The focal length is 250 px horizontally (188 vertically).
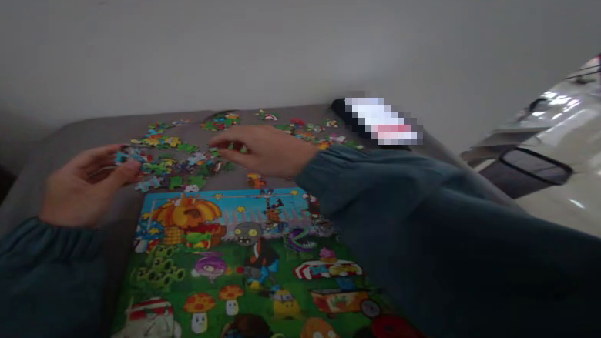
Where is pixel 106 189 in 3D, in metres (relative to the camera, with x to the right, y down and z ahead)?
(-0.190, 0.030, 0.211)

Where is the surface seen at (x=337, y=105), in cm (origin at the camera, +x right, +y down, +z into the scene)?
(7.8, -18.5, 55.6)

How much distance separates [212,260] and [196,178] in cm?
15.0

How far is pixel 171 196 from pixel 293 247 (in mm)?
182

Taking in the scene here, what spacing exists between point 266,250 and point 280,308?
0.069 metres

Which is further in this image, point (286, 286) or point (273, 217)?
point (273, 217)

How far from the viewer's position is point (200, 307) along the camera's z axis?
240mm

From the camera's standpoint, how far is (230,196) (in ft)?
1.121

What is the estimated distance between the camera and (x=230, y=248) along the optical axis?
29.0 centimetres

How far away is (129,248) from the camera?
0.833 feet

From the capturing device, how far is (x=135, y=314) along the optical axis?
22.0 centimetres

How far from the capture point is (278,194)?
364 mm

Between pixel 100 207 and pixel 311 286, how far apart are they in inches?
9.44

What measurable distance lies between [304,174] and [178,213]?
18.6 cm

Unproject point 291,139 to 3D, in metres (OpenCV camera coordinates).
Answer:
(-0.010, -0.042, 0.263)

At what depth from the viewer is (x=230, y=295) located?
0.254 meters

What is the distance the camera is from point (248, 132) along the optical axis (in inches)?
10.34

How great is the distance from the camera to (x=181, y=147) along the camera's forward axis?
1.262ft

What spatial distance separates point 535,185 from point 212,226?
5.017 feet
